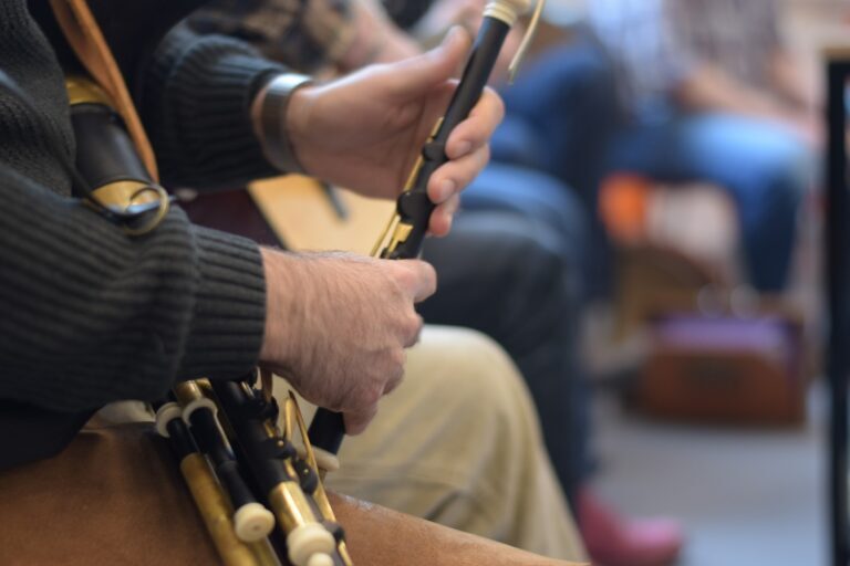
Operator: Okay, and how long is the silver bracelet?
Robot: About 0.07 m
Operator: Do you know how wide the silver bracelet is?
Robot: About 0.02 m
